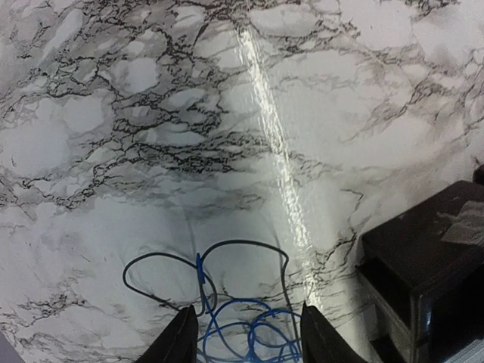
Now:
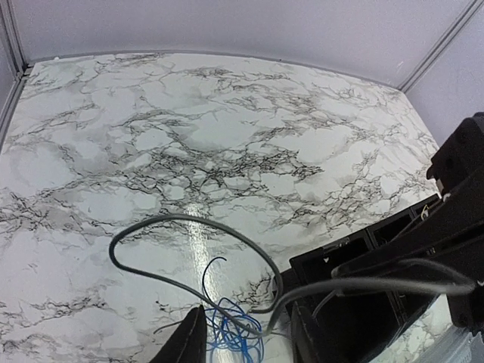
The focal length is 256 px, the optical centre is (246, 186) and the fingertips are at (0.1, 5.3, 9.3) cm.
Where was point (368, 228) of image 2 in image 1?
out of view
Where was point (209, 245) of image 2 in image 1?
[228, 185]
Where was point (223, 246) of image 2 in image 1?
[260, 183]
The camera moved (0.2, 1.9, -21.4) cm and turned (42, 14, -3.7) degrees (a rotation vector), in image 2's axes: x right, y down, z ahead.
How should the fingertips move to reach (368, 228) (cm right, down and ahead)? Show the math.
Same point in image 1: out of view, so can't triangulate
Estimated depth ~ 30.5 cm
Right of the camera ~ 15.9 cm
Down from the camera ~ 5.4 cm
Offset = (right, down, depth) - fingertips = (15.9, 5.4, 30.5) - (0.1, 5.3, 9.3) = (15.8, 0.1, 21.2) cm
If I closed now, would that point be between the fingertips? no
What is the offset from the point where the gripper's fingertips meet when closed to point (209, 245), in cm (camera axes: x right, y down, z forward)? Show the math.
Same point in image 1: (228, 185)
Lens distortion: small
Corrected for the turn = (228, 185) rotated by (-42, -14, 3.7) degrees = (133, 419)
Disparity in y = 419 - 245 = 174 px
Pixels from centre = 419 - 186 = 233 px
Depth = (focal length * move down - pixels from centre * move ahead) / disparity = (256 * 1.9 - 233 * (-21.4)) / 174 = (486.4 - (-4986.2)) / 174 = 5472.6 / 174 = 31.5 cm
Right of the camera ~ -4.8 cm
Down from the camera ~ 7.4 cm
Offset = (right, down, depth) - fingertips = (-4.8, 7.4, 31.5) - (0.1, 5.3, 9.3) = (-4.9, 2.1, 22.2) cm
If I closed now, would that point be between the fingertips? no
